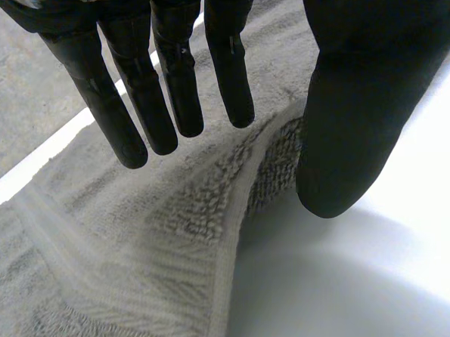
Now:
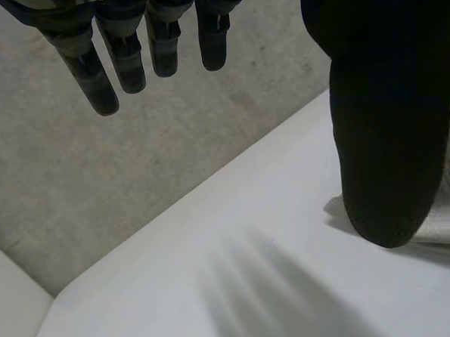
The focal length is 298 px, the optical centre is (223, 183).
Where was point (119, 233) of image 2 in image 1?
out of view
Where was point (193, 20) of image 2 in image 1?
out of view
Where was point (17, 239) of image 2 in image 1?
out of view
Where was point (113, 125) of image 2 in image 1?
out of view
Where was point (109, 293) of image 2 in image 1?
out of view
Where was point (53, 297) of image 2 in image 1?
out of view
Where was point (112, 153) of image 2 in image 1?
out of view
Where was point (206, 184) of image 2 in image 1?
[70, 125]
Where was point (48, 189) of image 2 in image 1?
out of view
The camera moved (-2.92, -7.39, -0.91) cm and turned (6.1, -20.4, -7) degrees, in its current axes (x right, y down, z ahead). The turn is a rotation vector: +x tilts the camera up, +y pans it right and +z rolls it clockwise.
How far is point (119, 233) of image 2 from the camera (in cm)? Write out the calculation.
In image 1: out of view, so can't triangulate
Depth ≈ 66.9 cm
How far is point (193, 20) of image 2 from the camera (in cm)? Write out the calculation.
In image 1: out of view, so can't triangulate
Depth ≈ 62.5 cm
